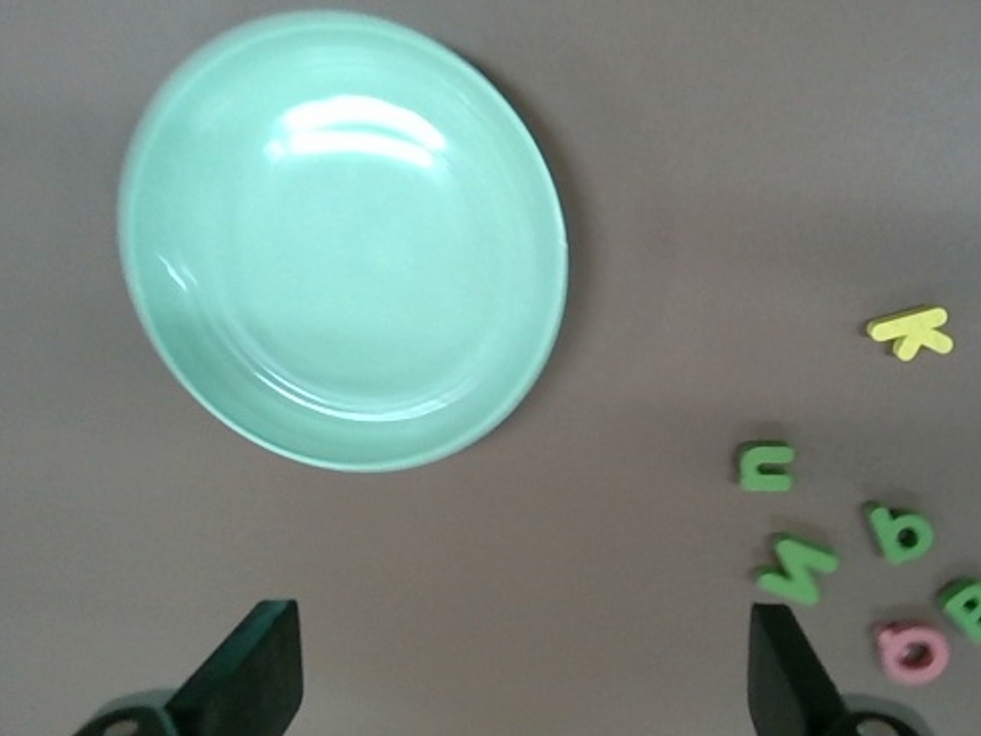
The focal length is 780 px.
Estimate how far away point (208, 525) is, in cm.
40.9
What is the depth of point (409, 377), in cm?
37.3
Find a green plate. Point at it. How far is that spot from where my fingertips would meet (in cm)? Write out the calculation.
Where the fingertips would meet: pixel (524, 647), depth ≈ 16.4 cm
Green plate: pixel (341, 238), depth ≈ 35.9 cm
Ahead = object depth - fingertip depth = 35.9 - 16.4 = 19.5 cm
Right of the fingertips ≈ -9.7 cm
Down from the fingertips ≈ -11.7 cm
Total distance = √(ahead² + right² + down²) = √(19.5² + (-9.7)² + (-11.7)²) = 24.7 cm
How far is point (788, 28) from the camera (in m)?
0.328
